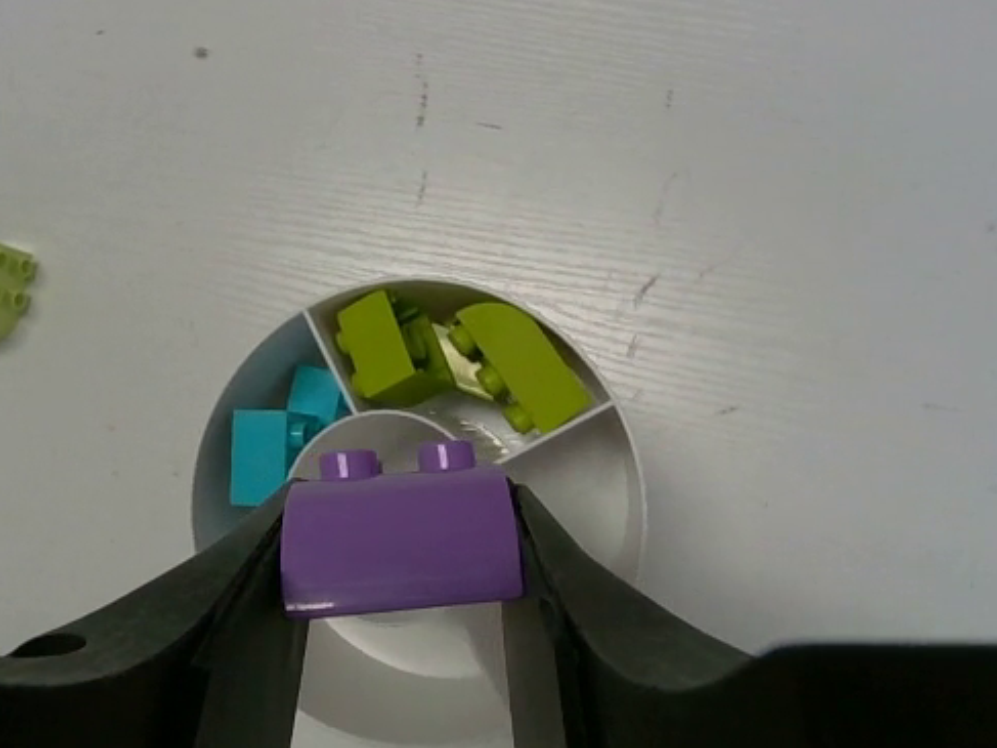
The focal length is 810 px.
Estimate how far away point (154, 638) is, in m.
0.078
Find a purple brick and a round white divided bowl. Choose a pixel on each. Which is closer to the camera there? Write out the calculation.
Purple brick: at (373, 542), depth ≈ 11.1 cm
Round white divided bowl: at (410, 677), depth ≈ 31.4 cm
Comparison: 11.1 < 31.4
Closer to the camera: purple brick
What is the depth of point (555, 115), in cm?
34.4
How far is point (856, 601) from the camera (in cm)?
31.4
